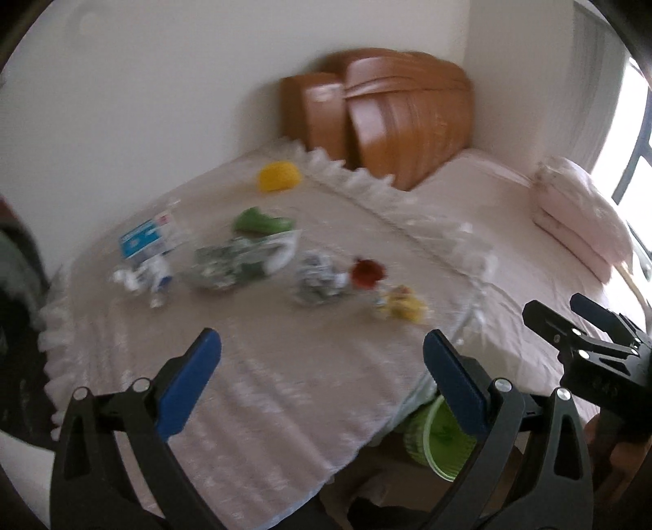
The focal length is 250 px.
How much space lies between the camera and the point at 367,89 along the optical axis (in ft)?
1.928

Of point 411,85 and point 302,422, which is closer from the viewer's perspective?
point 302,422

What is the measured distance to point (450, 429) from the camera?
600mm

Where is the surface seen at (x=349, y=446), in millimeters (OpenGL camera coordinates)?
(28, -179, -201)

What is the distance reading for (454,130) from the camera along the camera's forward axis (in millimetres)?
1060

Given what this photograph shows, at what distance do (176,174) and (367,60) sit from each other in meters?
0.603

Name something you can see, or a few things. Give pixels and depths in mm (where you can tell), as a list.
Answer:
- blue-white pack [147, 239]: 333 mm
- white wall [163, 102]: 352 mm
- lace-covered table [265, 387]
- green wrapper [261, 220]: 371 mm
- yellow wrapper [401, 306]: 277 mm

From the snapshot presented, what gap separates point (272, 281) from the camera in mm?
330

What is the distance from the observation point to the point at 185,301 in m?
0.309

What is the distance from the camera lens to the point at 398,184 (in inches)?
34.41

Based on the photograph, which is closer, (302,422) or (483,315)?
(302,422)

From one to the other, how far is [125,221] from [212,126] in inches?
11.40

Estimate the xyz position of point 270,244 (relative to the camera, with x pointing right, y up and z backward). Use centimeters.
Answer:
(-6.5, 2.7, -31.4)

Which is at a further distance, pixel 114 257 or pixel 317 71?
pixel 317 71

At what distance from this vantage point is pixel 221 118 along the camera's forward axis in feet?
1.540

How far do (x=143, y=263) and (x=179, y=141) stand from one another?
0.289 m

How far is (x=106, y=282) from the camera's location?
32.3 cm

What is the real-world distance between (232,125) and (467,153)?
144.8 centimetres
